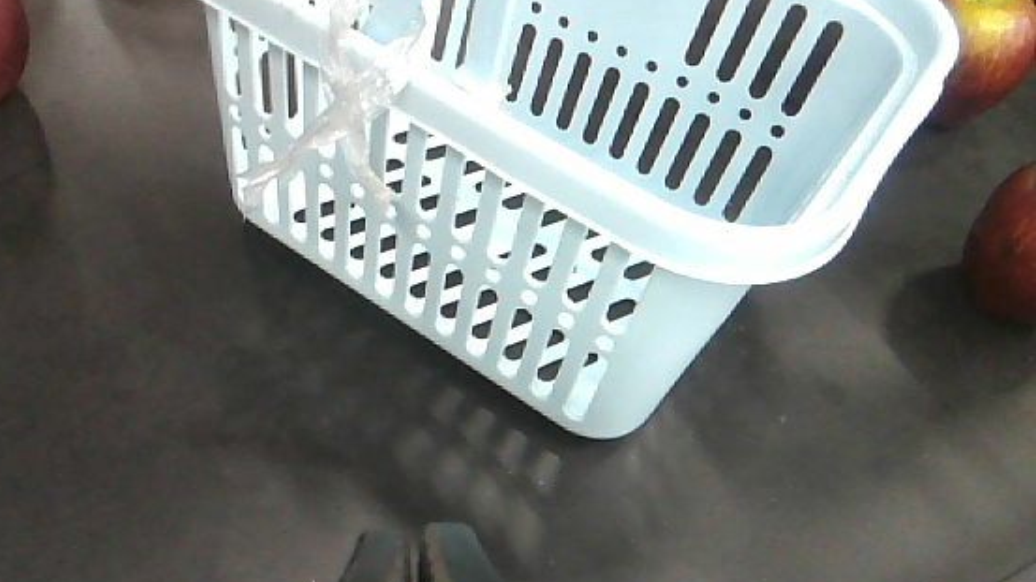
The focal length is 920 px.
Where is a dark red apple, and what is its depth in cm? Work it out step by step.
Location: (1001, 247)
Endpoints: (999, 186), (999, 315)
Span in the image = 315 − 186 = 129 px
Actual span ≈ 6.4 cm
Distance = focal length × actual span / span in the image = 920 × 6.4 / 129 = 45.6 cm
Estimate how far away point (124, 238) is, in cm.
43.9
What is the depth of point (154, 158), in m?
0.47
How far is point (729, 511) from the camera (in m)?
0.39
